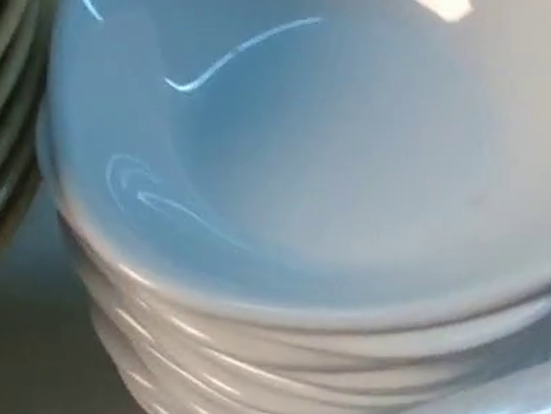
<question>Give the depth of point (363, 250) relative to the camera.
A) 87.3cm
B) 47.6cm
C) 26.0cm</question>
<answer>C) 26.0cm</answer>
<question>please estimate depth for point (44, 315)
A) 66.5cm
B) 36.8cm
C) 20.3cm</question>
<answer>B) 36.8cm</answer>
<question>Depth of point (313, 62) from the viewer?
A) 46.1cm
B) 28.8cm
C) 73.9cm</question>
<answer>B) 28.8cm</answer>
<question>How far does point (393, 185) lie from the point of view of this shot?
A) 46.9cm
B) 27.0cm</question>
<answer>B) 27.0cm</answer>
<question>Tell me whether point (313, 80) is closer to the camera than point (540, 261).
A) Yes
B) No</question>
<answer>B) No</answer>
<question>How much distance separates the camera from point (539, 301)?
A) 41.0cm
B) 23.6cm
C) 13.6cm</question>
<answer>B) 23.6cm</answer>
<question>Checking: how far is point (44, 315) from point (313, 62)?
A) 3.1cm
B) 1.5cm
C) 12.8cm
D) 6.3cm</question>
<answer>C) 12.8cm</answer>
